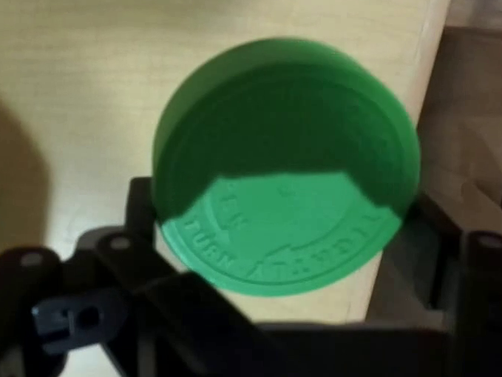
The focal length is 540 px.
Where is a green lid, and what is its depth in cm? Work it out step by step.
Location: (285, 148)
Edges: (153, 167), (418, 167)
Span in the image = 418 - 153 = 265 px
Physical span ≈ 7.0 cm
Distance = focal length · physical span / span in the image = 540 · 7.0 / 265 = 14.3 cm
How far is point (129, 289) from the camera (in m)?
0.10
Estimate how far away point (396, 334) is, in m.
0.10
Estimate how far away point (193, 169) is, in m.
0.14
